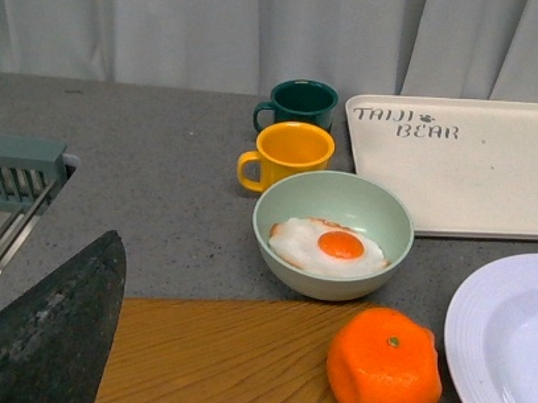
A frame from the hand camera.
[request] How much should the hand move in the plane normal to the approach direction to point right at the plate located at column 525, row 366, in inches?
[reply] 7 inches to the right, 11 inches down
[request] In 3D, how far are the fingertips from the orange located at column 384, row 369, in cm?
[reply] ~25 centimeters
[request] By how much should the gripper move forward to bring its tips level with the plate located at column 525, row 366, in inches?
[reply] ~7 inches
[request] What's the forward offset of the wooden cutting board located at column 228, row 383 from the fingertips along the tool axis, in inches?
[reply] ~6 inches
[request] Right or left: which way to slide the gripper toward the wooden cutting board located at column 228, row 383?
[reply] left
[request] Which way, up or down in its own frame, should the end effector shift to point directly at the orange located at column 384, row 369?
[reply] down
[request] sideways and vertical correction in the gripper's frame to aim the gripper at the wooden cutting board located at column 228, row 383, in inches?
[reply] 2 inches to the left, 10 inches down
